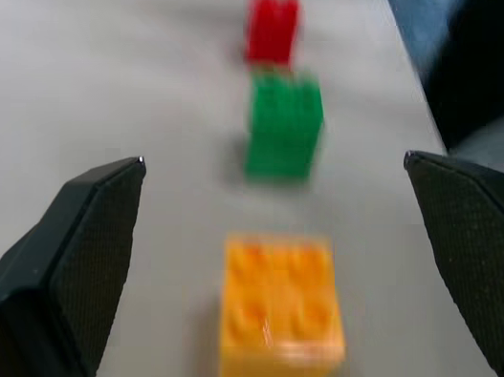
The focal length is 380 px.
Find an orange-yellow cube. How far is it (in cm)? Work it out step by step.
Position in the image: (279, 324)
Opposite edges: (222, 306), (338, 306)
Size in pixels = 338 - 222 = 116 px
Physical size ≈ 3.2 cm
Depth = focal length · physical size / size in pixels = 380 · 3.2 / 116 = 10.5 cm
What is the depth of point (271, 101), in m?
0.161
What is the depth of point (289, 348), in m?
0.095
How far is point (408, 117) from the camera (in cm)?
21.9
